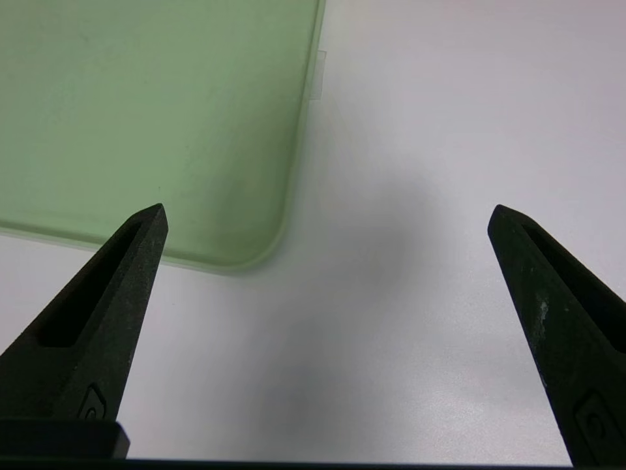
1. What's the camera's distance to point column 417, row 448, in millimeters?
It's 220 mm away.
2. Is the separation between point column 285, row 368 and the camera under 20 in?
Yes.
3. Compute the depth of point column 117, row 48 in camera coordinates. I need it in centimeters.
28.0 cm or so.
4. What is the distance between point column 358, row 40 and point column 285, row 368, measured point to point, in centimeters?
Straight line: 19.7 cm.
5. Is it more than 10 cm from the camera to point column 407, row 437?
Yes.
